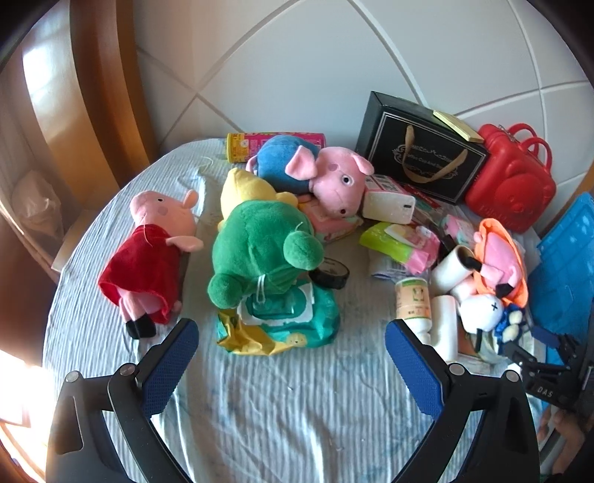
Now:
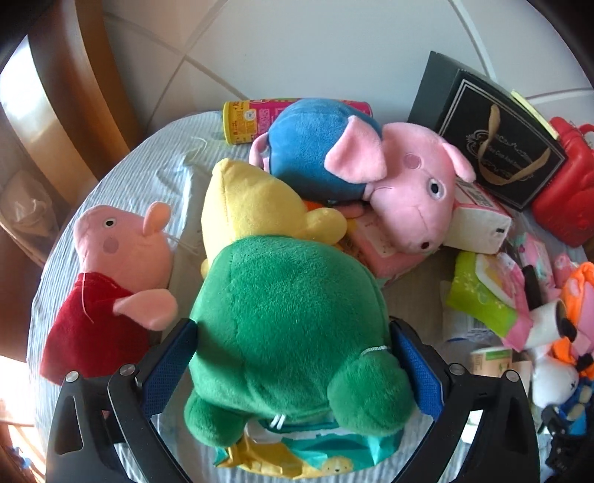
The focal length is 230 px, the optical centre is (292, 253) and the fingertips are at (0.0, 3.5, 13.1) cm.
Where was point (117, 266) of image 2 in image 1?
[166, 222]
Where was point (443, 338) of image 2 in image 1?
[368, 275]
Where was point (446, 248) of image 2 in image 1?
[367, 219]
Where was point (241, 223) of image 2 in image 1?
[245, 195]
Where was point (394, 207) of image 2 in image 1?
[323, 191]
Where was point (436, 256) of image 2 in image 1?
[365, 229]
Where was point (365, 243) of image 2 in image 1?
[310, 214]
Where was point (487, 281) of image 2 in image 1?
[391, 233]
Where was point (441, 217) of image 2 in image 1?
[352, 195]
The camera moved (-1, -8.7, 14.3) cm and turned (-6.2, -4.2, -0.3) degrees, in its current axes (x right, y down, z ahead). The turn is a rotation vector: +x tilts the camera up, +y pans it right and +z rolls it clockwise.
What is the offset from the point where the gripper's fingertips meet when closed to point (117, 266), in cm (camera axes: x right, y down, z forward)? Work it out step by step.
Match in image 1: (166, 222)
Lens distortion: too large to triangulate
Depth by eye: about 14.9 cm
Right of the camera: about -14.5 cm
Down from the camera: about 1.1 cm
Offset = (right, down, depth) - fingertips = (-14.5, 1.1, 14.9) - (0.0, 3.5, 13.1) = (-14.5, -2.4, 1.8) cm
Would the fingertips close on that exact spot? no
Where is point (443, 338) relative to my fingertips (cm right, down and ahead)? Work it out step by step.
Match in image 1: (368, 275)
Lens distortion: too large to triangulate
Depth by eye: about 19.1 cm
Right of the camera: about 15.8 cm
Down from the camera: about 8.9 cm
Offset = (right, down, depth) - fingertips = (15.8, 8.9, 19.1) - (0.0, 3.5, 13.1) = (15.8, 5.4, 6.0) cm
Would the fingertips close on that exact spot? no
